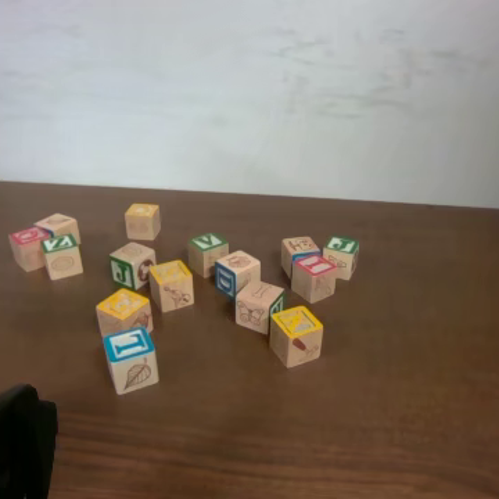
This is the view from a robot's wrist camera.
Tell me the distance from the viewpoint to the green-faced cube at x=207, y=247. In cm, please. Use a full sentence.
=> The green-faced cube at x=207, y=247 has a depth from the camera of 43.3 cm.
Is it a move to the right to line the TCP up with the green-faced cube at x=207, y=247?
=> No.
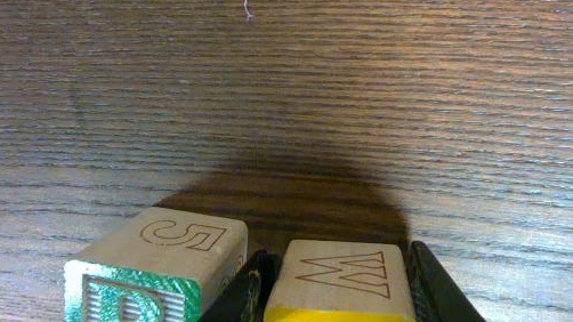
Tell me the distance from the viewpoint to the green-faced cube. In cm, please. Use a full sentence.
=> The green-faced cube has a depth from the camera of 7.6 cm.
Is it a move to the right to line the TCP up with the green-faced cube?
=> No.
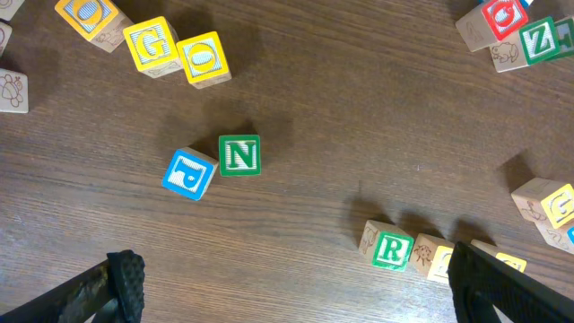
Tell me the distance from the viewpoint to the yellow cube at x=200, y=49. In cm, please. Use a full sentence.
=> The yellow cube at x=200, y=49 has a depth from the camera of 20.6 cm.
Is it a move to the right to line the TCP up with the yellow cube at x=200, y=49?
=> No.
